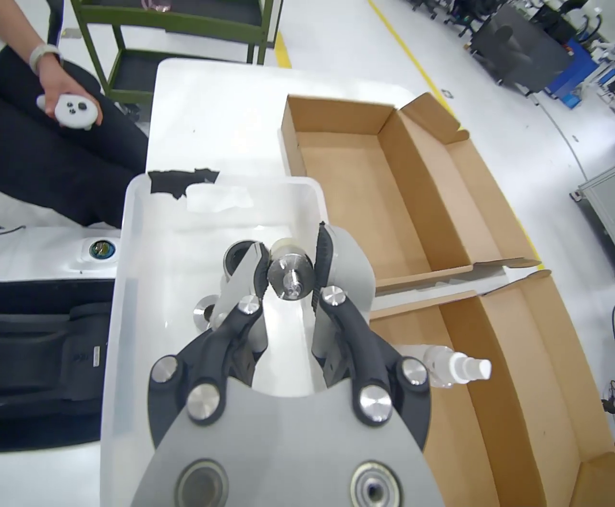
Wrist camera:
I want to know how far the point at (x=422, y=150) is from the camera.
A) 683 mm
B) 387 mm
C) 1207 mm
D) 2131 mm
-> B
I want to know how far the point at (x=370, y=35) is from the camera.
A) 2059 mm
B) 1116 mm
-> A
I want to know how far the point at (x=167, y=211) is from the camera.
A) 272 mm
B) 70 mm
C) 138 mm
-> A
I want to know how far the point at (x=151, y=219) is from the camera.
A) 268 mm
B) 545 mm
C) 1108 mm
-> A
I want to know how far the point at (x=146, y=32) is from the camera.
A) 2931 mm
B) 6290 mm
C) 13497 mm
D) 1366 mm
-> D
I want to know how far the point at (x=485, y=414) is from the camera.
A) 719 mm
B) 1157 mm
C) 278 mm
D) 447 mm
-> C
